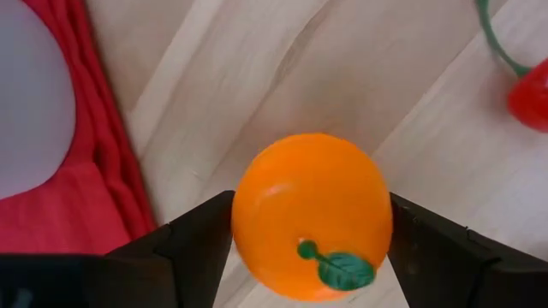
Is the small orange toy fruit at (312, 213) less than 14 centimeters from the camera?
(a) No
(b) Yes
b
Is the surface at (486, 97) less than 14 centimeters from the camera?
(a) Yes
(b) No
a
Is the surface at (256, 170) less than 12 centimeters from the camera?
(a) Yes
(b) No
a
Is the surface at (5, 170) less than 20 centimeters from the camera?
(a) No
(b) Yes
b
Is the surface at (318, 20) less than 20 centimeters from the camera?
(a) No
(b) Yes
b
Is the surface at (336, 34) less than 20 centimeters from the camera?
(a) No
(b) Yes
b
